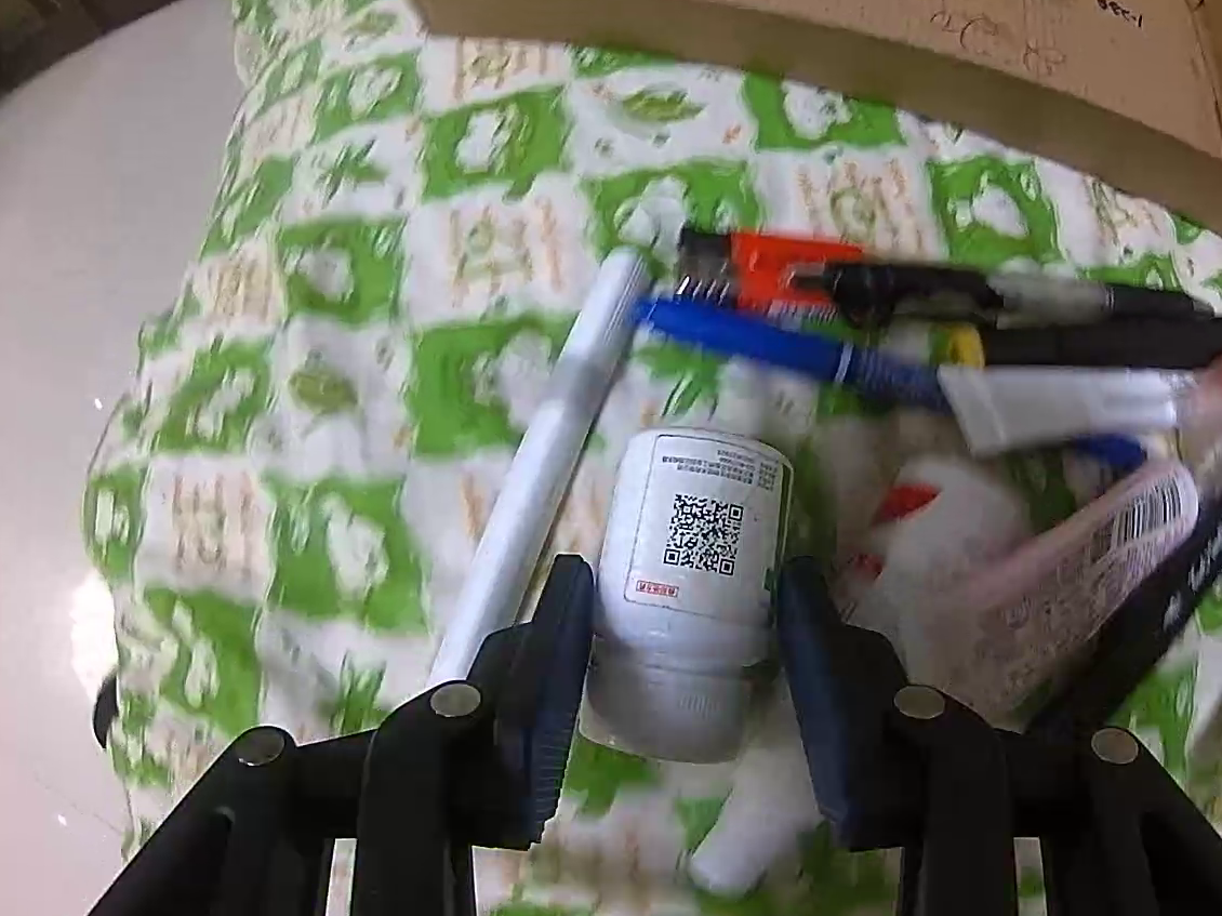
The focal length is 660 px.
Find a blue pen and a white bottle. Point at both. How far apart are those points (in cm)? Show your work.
Blue pen: pixel (780, 347), depth ≈ 14.8 cm
White bottle: pixel (693, 575), depth ≈ 10.6 cm
Difference across the image ≈ 4.5 cm
Depth difference = 14.8 - 10.6 = 4.2 cm
Total distance = sqrt(difference across the image^2 + depth difference^2) = sqrt(4.5^2 + 4.2^2) = 6.2 cm
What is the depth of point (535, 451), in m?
0.14
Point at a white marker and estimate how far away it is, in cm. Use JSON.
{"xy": [542, 455], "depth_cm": 14.3}
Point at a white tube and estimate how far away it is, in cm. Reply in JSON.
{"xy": [1061, 401], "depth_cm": 14.2}
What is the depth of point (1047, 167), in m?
0.18
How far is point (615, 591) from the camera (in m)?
0.11
